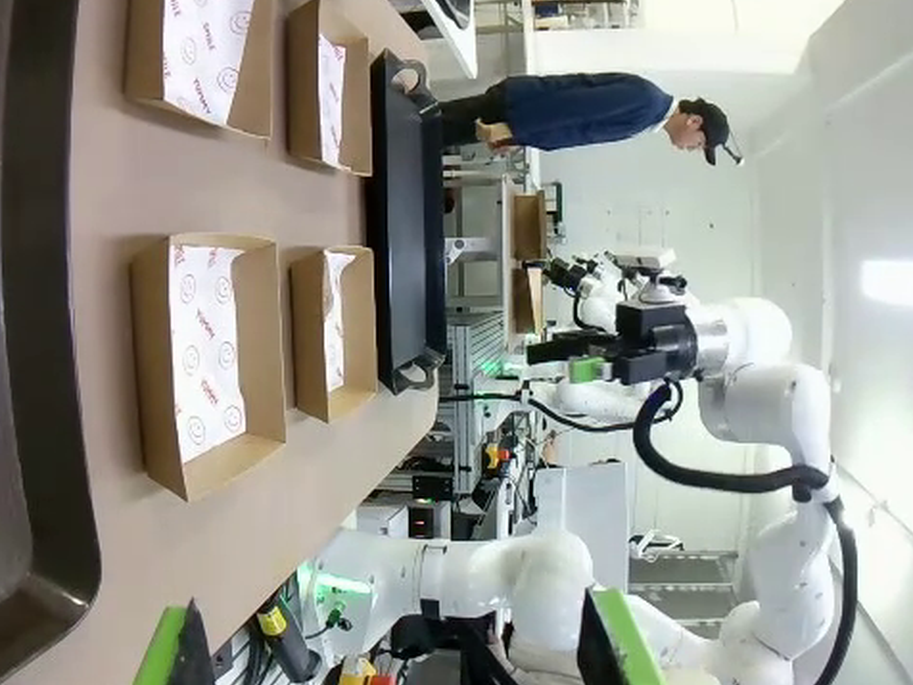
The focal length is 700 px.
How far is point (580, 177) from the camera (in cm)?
455.8
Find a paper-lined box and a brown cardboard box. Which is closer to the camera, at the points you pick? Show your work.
Paper-lined box: at (204, 288), depth ≈ 42.4 cm
Brown cardboard box: at (311, 403), depth ≈ 57.0 cm
Comparison: 42.4 < 57.0
Answer: paper-lined box
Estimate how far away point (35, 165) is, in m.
0.25
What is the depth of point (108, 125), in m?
0.34
